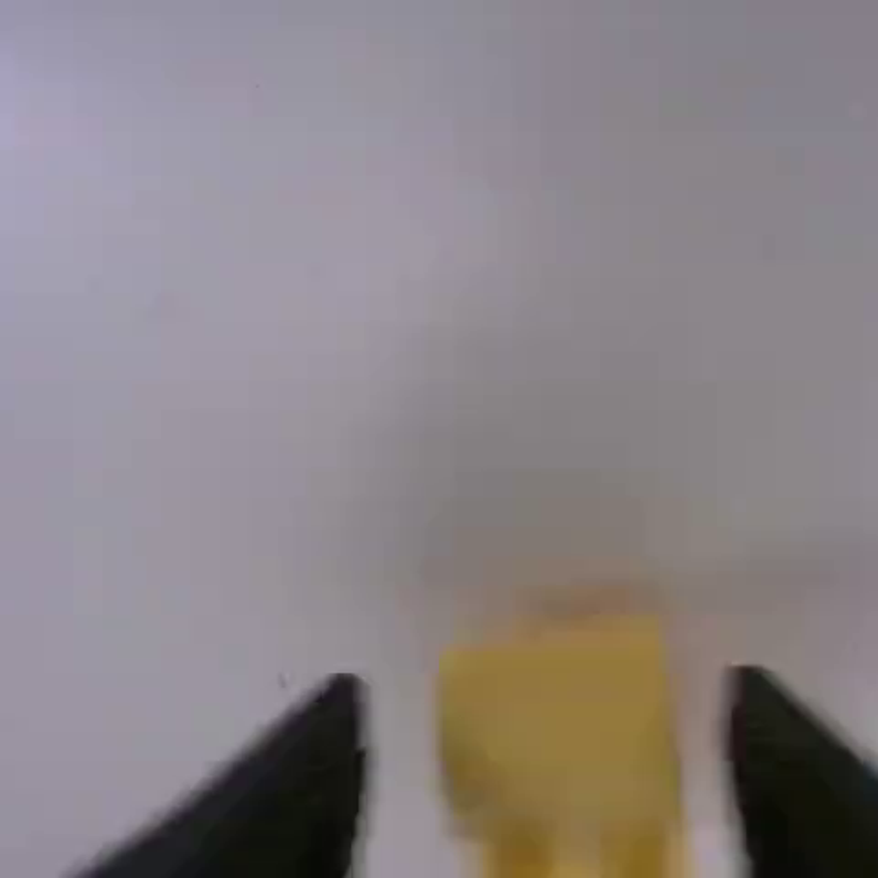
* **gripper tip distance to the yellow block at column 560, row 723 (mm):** 6
